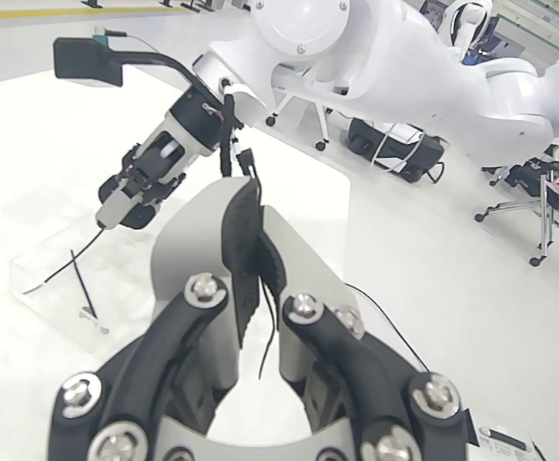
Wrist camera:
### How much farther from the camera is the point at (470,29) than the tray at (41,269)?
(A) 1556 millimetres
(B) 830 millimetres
A

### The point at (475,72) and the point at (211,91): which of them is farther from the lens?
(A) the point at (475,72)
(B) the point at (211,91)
A

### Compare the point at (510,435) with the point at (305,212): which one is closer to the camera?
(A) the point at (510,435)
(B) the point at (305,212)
B

